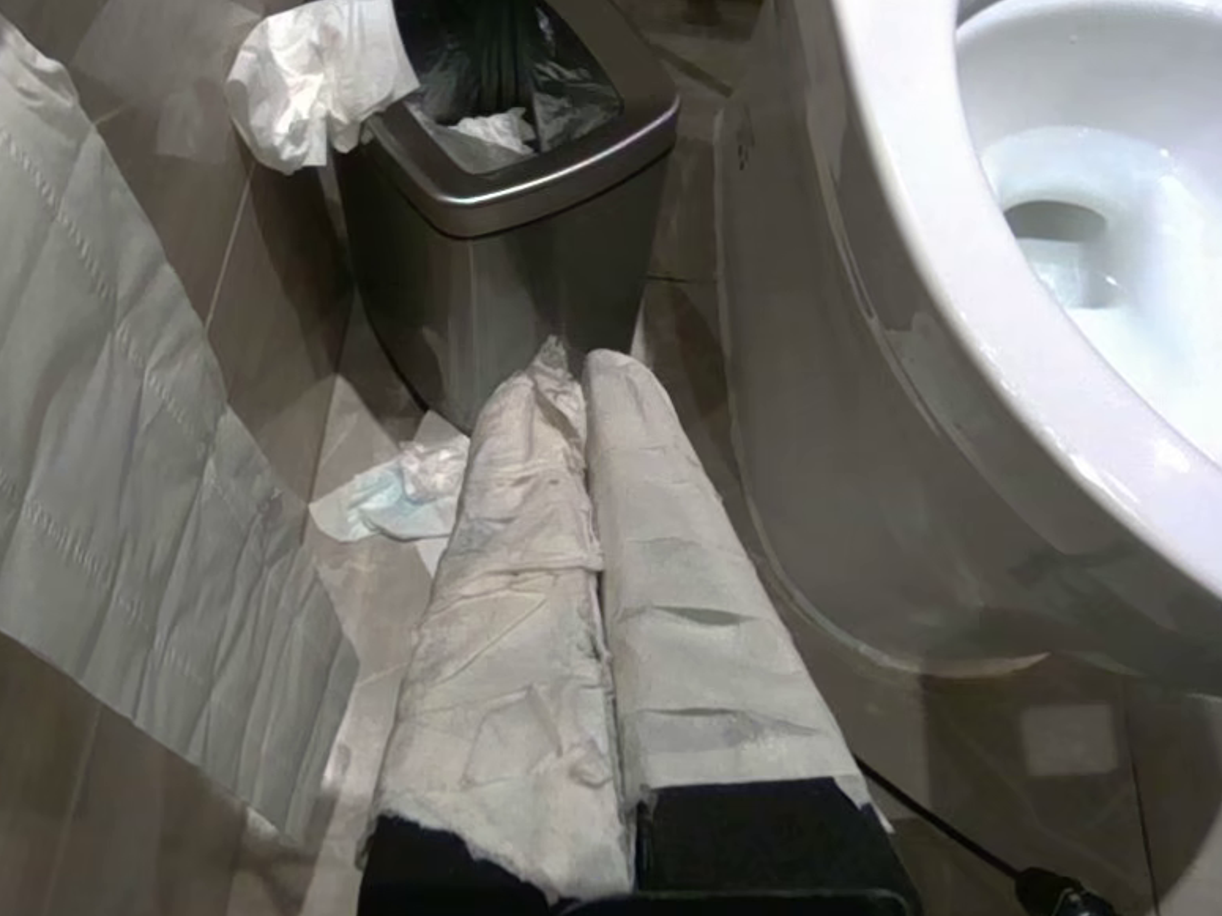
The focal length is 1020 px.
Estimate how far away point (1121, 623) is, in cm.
41.7
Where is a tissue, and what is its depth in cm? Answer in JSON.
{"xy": [324, 67], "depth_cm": 61.7}
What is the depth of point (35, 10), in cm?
40.4
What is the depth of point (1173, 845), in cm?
71.3
